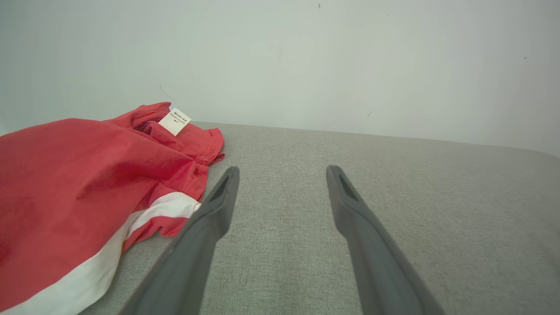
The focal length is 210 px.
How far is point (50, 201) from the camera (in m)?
0.186
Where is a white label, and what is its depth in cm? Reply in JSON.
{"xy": [175, 121], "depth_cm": 29.2}
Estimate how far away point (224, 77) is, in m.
0.596
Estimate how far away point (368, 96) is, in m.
0.607
